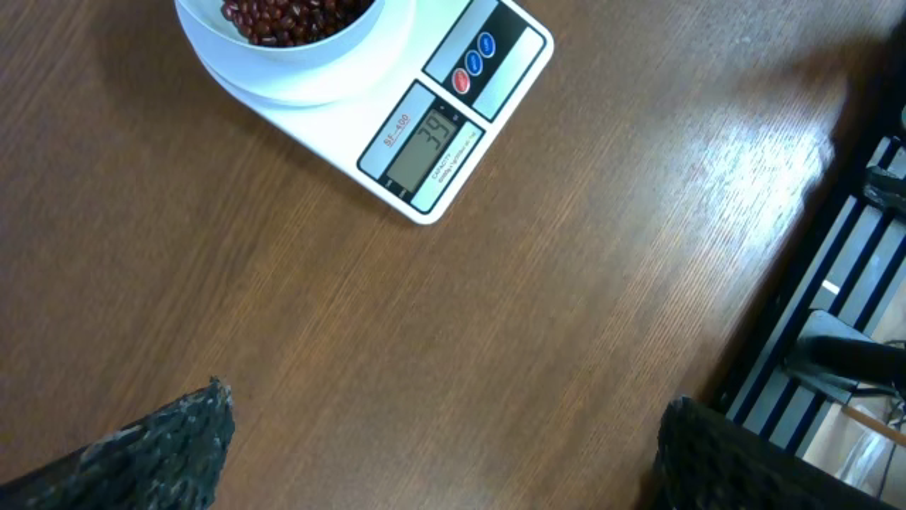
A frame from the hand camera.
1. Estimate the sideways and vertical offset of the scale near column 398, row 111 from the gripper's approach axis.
Left by 35 mm, up by 27 mm.
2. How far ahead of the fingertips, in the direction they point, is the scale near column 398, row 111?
About 228 mm.
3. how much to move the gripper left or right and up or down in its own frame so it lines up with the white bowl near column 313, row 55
Left by 74 mm, up by 61 mm.
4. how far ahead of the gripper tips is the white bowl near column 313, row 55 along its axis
About 192 mm.
